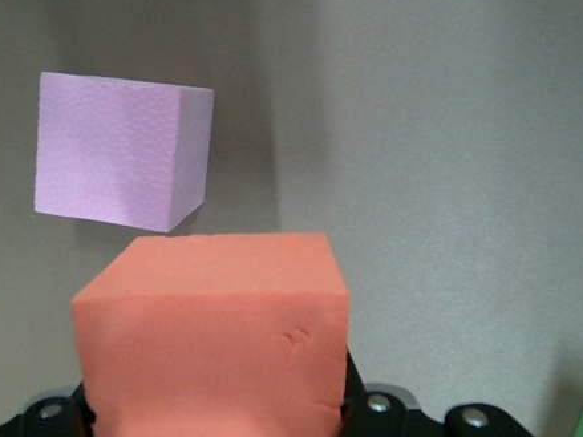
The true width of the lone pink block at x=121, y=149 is 8 cm.
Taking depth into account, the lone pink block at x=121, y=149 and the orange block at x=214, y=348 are 12 cm apart.
